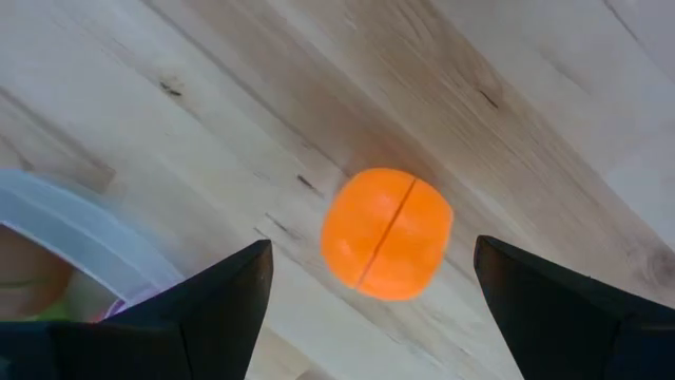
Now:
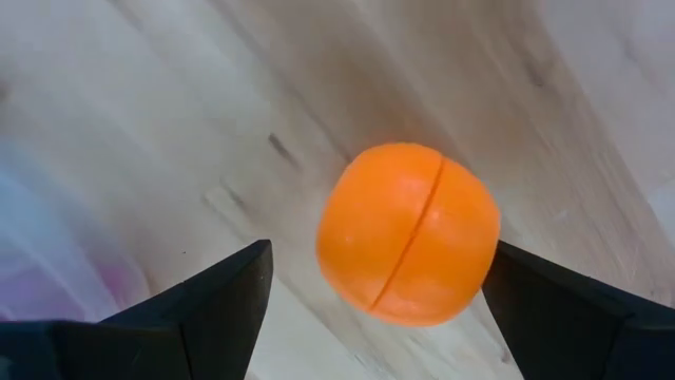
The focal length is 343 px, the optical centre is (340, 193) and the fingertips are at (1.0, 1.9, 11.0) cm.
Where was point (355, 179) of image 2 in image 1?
[345, 199]
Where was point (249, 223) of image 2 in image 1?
[295, 245]
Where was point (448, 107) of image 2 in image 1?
[427, 132]
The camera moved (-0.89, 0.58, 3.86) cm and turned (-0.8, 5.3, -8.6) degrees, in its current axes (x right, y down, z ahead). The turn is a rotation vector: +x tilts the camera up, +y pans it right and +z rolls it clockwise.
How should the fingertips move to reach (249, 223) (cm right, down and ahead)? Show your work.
In image 1: (295, 245)
Lens distortion: small
Without the rotation = (295, 245) rotated by (0.8, -5.3, 8.6) degrees = (255, 231)
Parallax in y = 231 - 223 = 8 px, too small to triangulate
Depth ~ 13.4 cm
Right of the camera = (x - centre x) * depth / focal length = (249 - 340) * 13.4 / 343 = -3.6 cm
Down from the camera = (y - centre y) * depth / focal length = (223 - 193) * 13.4 / 343 = 1.2 cm
Offset = (right, down, depth) - fingertips = (-3.6, 1.2, 13.4) - (1.0, 1.9, 11.0) = (-4.6, -0.7, 2.4) cm
Between the fingers? no
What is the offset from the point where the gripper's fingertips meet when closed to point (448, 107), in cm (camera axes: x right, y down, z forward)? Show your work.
In image 1: (427, 132)
Lens distortion: small
Without the rotation = (427, 132) rotated by (0.8, -5.3, 8.6) degrees = (402, 139)
Parallax in x = 402 - 448 = -46 px
Pixels from centre = 402 - 340 = 62 px
Depth = (focal length * move right - pixels from centre * move ahead) / parallax = (343 * (-0.89) - 62 * 3.86) / (-46) = (-305.27 - 239.32) / (-46) = -544.59 / (-46) = 11.8 cm
Right of the camera = (x - centre x) * depth / focal length = (448 - 340) * 11.8 / 343 = 3.7 cm
Down from the camera = (y - centre y) * depth / focal length = (107 - 193) * 11.8 / 343 = -3.0 cm
Offset = (right, down, depth) - fingertips = (3.7, -3.0, 11.8) - (1.0, 1.9, 11.0) = (2.7, -4.9, 0.8) cm
Between the fingers? no
